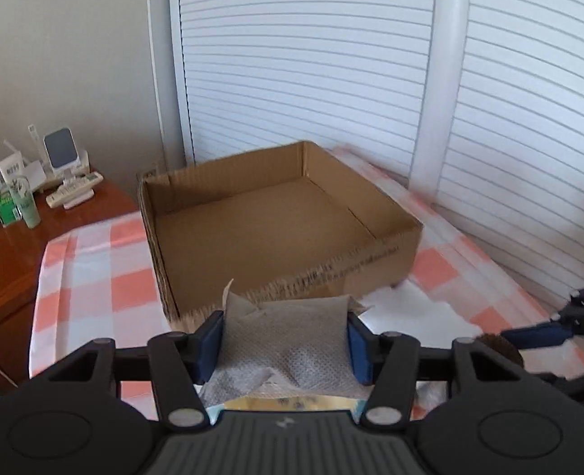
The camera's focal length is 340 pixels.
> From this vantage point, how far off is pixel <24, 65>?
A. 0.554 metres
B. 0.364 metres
A.
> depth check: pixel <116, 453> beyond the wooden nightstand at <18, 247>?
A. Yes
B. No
B.
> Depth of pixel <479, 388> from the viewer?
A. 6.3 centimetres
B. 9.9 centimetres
A.
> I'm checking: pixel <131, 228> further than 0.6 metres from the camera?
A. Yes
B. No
B.
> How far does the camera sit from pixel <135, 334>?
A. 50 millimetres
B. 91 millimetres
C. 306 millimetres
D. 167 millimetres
C.
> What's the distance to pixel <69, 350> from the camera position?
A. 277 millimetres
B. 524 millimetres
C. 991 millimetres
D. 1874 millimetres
A.
